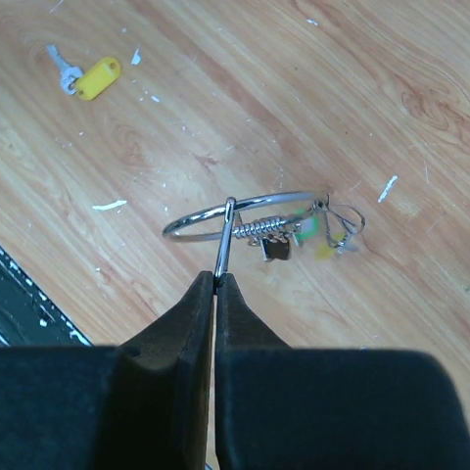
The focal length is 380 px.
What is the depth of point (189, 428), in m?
0.060
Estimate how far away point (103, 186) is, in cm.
35.8
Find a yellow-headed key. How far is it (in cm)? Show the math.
Position in the image: (102, 75)
Opposite edges: (78, 95), (118, 61)
Size in pixels = sqrt((118 - 78)^2 + (95 - 61)^2) = 52 px
True size: about 4.9 cm
Distance = focal length * true size / size in pixels = 380 * 4.9 / 52 = 35.8 cm
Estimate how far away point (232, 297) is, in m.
0.114
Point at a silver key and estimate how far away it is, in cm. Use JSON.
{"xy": [70, 72], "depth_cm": 35.7}
